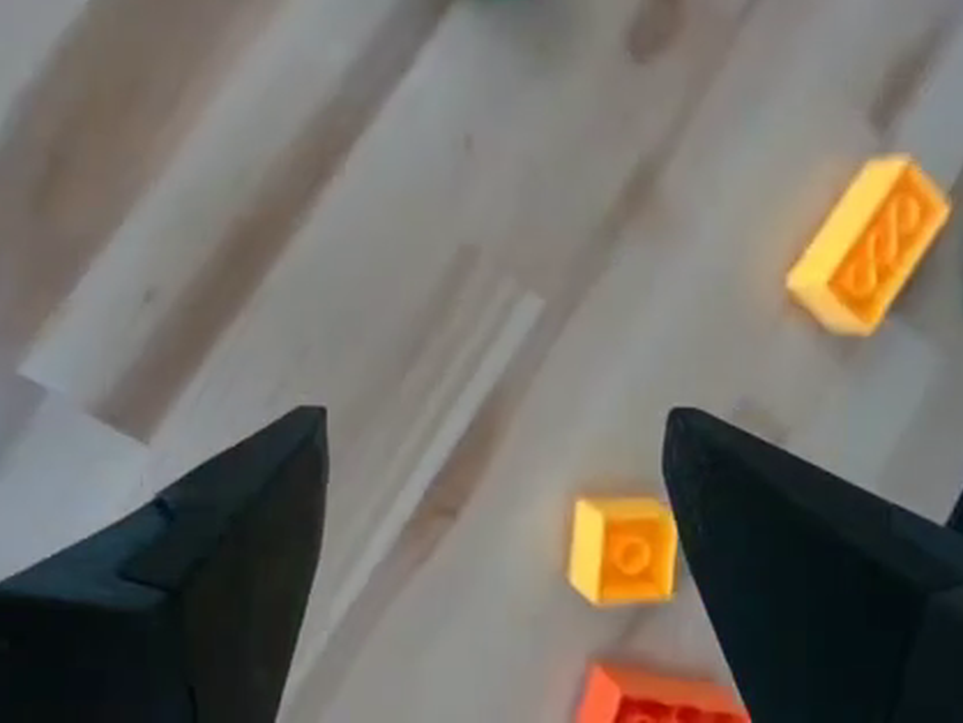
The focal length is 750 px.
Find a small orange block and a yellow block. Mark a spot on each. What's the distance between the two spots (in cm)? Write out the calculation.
Small orange block: pixel (855, 265), depth ≈ 28.5 cm
Yellow block: pixel (625, 530), depth ≈ 26.4 cm
Offset in the image plane ≈ 13.4 cm
Depth offset = 28.5 - 26.4 = 2.1 cm
Total distance = sqrt(offset in the image plane^2 + depth offset^2) = sqrt(13.4^2 + 2.1^2) = 13.6 cm
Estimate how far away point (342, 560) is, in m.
0.26
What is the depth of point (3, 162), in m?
0.21
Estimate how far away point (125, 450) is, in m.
0.23
